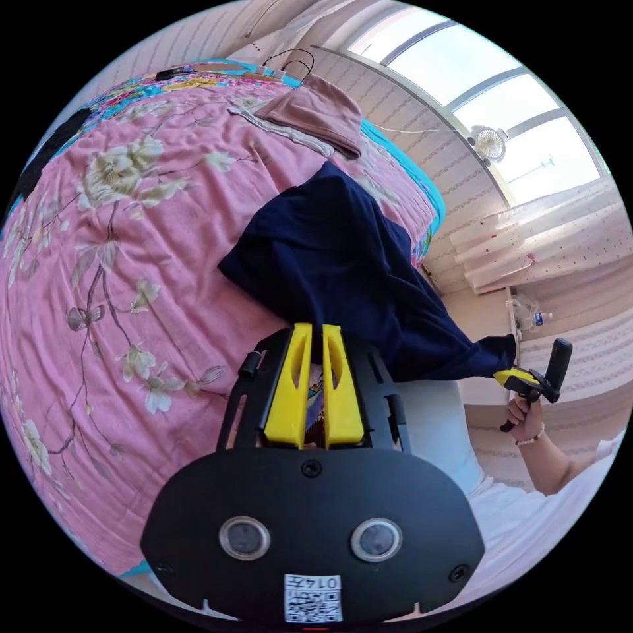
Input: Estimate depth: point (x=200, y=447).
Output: Point (x=200, y=447) is at a depth of 11.7 cm.
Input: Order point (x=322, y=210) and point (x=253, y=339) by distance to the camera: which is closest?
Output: Between point (x=322, y=210) and point (x=253, y=339), the lens is nearest to point (x=253, y=339).
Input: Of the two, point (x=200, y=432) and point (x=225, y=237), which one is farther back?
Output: Of point (x=200, y=432) and point (x=225, y=237), the one farther from the camera is point (x=225, y=237).
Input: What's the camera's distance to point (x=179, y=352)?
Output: Point (x=179, y=352) appears at a camera distance of 13.0 cm.
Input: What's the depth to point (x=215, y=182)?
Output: The depth at point (x=215, y=182) is 16.0 cm.
